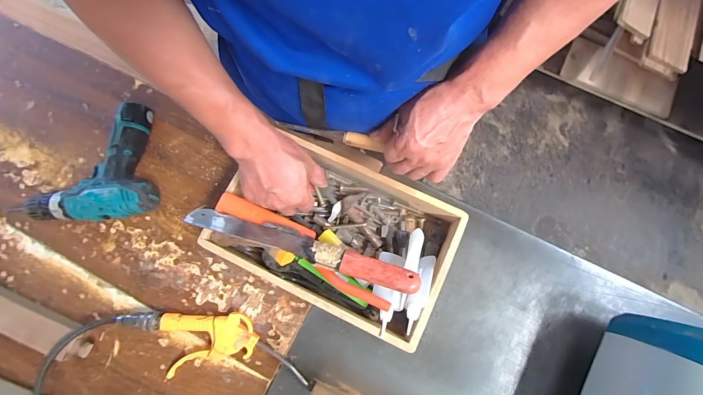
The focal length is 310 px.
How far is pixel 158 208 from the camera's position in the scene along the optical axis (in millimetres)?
518

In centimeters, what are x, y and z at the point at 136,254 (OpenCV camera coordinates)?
(-34.1, 9.0, 50.2)

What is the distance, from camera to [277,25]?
0.271m

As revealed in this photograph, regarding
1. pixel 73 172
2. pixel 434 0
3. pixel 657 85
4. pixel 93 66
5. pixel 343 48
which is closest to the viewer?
pixel 434 0

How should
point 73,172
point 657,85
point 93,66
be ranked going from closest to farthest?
1. point 73,172
2. point 93,66
3. point 657,85

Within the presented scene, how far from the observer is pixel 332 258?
382 millimetres

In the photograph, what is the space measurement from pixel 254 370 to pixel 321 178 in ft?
0.968

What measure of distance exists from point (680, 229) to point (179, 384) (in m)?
1.765

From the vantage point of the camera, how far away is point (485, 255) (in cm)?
48.3

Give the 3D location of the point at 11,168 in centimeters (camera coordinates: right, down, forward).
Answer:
(-59.6, -5.1, 55.6)

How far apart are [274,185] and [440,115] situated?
212 mm

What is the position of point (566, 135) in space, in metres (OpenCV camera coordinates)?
(0.946, -0.270, 1.376)

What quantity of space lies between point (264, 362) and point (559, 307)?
1.447ft

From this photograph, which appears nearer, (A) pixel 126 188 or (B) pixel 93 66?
(A) pixel 126 188

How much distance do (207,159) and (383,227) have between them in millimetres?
320

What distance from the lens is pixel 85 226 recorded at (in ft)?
1.705

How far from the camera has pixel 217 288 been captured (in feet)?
1.593

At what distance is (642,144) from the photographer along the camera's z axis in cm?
135.1

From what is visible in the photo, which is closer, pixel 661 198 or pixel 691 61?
pixel 691 61

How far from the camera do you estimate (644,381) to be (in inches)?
13.99

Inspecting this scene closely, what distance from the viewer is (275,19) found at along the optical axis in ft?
0.873

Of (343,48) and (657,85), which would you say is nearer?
(343,48)

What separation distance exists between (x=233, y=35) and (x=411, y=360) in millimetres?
469
